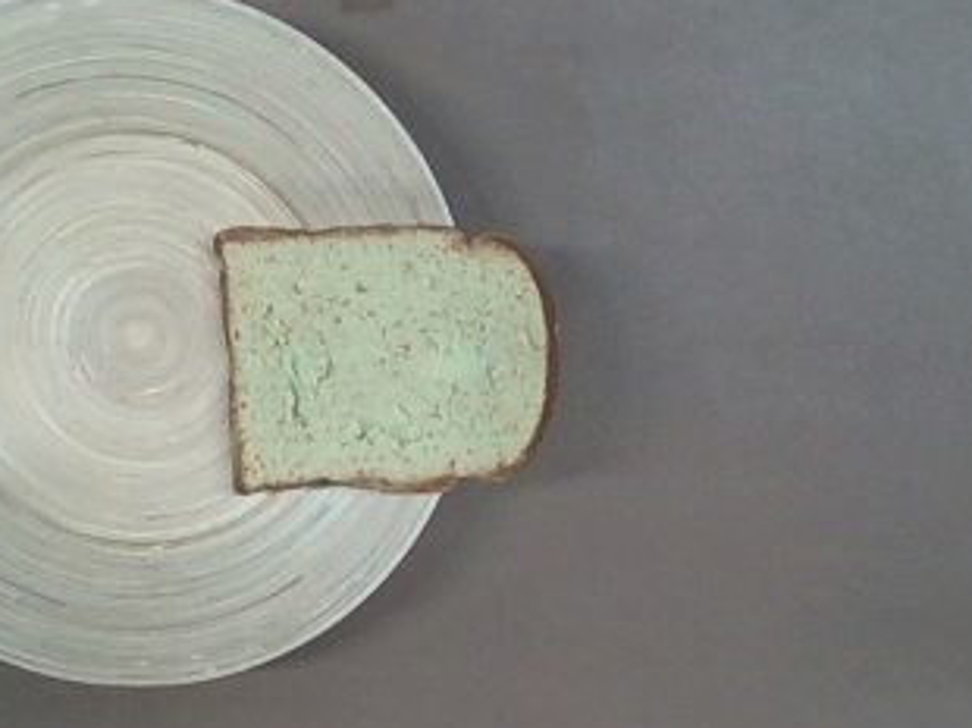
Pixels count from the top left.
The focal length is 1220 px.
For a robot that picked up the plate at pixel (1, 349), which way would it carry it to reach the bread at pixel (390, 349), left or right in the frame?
right
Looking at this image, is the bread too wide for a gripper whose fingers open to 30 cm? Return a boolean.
false
